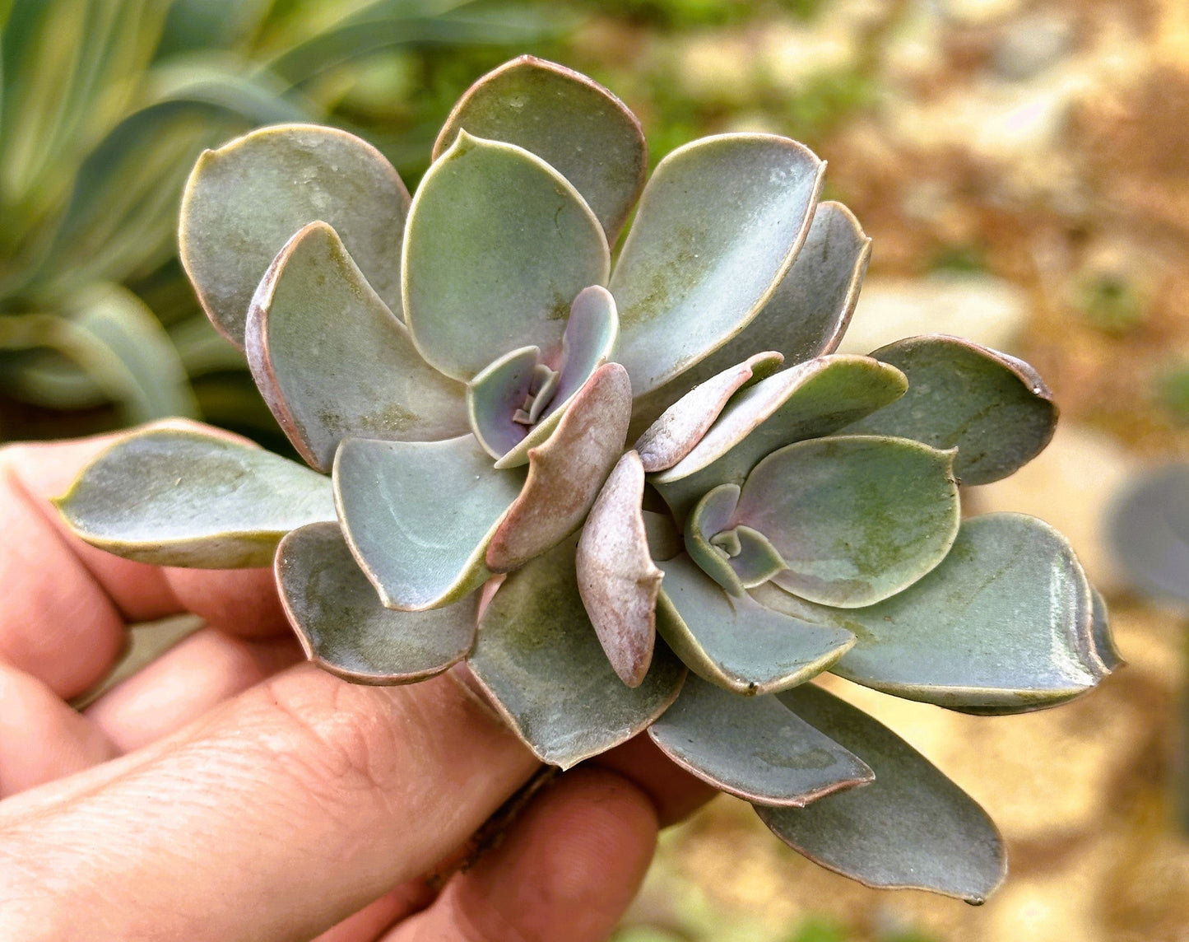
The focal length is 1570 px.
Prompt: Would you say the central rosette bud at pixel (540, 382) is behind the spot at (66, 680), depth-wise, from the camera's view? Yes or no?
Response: No

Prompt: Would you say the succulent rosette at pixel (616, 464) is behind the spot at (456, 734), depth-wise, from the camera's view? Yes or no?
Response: No

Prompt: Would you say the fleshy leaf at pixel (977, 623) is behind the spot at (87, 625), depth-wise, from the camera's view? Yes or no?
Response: No

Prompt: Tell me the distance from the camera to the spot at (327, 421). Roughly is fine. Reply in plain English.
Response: Approximately 0.17 meters.

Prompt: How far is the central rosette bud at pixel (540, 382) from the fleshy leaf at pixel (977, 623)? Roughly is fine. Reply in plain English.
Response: About 0.05 meters apart.

